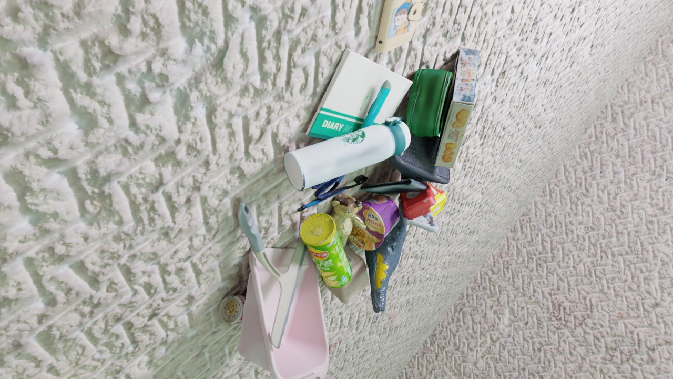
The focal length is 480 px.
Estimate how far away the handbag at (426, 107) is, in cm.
94.7
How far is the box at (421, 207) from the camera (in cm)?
113.3
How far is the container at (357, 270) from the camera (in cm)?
116.7
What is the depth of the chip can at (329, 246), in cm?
100.5
